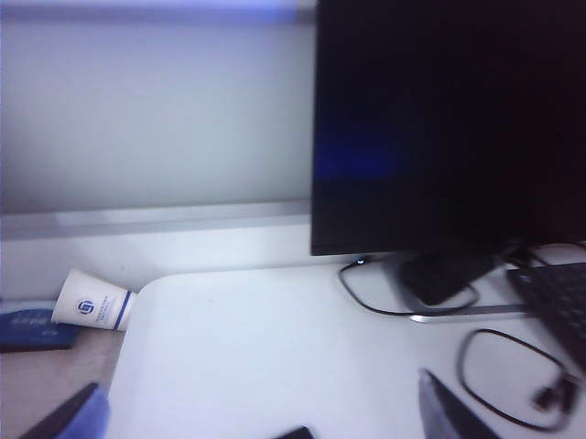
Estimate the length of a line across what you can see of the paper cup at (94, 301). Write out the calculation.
Real size ≈ 6.1 cm
Edges: (87, 325), (102, 281)
Size in pixels = √((102 - 87)² + (325 - 281)²) = 46 px
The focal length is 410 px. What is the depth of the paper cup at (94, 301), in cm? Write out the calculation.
Distance from the camera = focal length · real size / size in pixels = 410 · 6.1 / 46 = 54.4 cm
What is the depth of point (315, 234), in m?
0.526
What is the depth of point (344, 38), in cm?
41.1
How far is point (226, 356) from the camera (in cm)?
49.7
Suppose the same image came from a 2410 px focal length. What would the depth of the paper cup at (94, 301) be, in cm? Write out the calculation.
Distance from the camera = focal length · real size / size in pixels = 2410 · 6.1 / 46 = 319.6 cm
